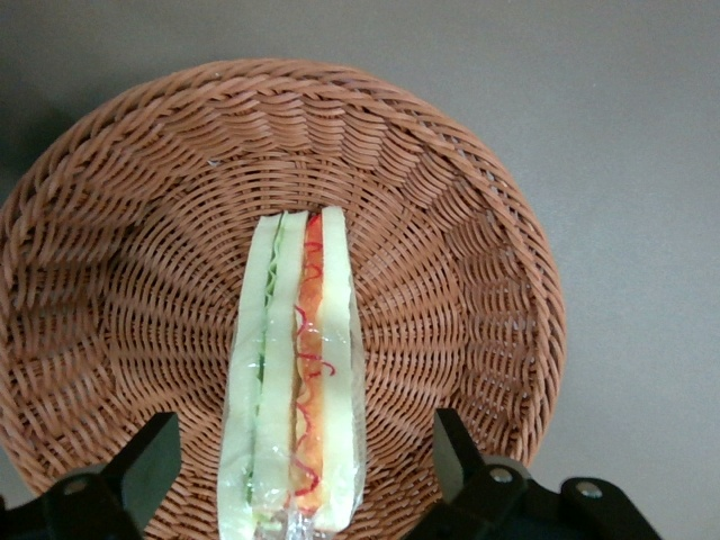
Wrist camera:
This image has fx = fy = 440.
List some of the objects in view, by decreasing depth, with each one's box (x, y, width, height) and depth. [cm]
- brown wicker basket: [0, 60, 565, 479]; 24.4 cm
- wrapped sandwich: [217, 207, 147, 333]; 16.2 cm

